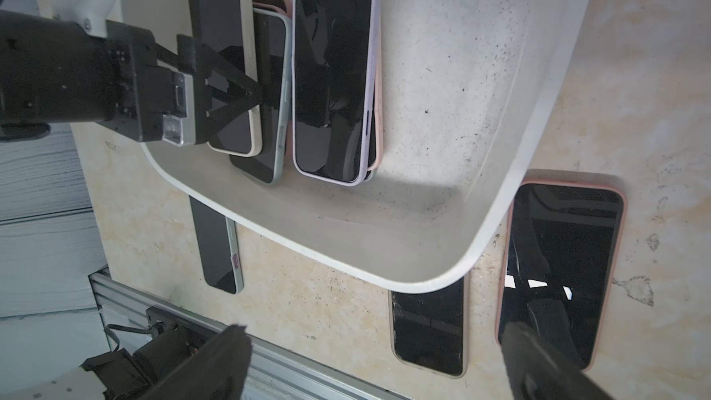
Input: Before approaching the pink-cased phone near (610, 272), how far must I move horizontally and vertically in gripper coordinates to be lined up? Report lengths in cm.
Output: right by 16.9 and down by 6.1
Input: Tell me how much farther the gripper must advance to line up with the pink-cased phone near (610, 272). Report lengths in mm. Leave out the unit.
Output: 84
